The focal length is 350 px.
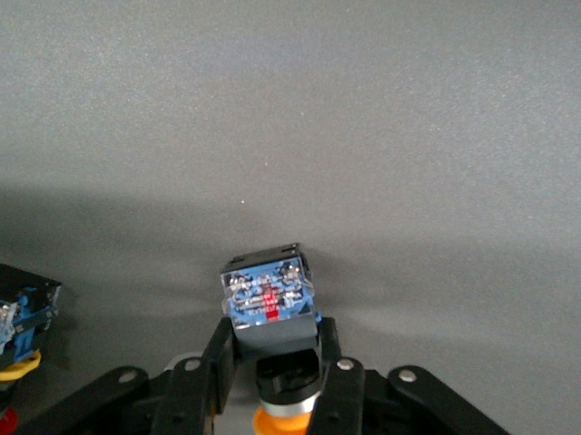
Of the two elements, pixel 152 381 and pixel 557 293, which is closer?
pixel 152 381

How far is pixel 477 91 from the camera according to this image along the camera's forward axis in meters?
0.155

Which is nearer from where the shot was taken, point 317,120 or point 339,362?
point 339,362

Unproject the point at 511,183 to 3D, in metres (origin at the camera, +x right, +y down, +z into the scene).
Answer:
(0.100, -0.016, 0.160)

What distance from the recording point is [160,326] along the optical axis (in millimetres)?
172

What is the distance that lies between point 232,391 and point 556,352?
0.528ft

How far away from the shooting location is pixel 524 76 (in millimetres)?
154

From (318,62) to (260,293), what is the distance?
0.336 ft

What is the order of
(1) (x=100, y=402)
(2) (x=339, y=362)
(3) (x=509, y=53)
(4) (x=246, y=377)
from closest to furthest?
(1) (x=100, y=402) < (2) (x=339, y=362) < (3) (x=509, y=53) < (4) (x=246, y=377)

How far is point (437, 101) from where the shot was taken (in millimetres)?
156

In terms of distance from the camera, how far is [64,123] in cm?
16.0

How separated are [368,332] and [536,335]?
8.2cm

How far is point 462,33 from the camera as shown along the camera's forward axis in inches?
5.97

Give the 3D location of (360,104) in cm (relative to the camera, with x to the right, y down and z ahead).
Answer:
(3.0, -5.1, 15.6)

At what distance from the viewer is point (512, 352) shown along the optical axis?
17.1 centimetres

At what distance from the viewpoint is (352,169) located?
0.526 feet

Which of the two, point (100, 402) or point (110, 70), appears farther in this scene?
point (110, 70)

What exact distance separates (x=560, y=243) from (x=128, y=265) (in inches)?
8.08

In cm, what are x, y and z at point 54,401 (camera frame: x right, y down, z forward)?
(-12.2, 9.4, 17.8)

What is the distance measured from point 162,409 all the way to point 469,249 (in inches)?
5.63

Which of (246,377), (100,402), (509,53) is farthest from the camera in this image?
(246,377)

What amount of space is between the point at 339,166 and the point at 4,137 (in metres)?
0.155

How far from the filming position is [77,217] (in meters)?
0.165
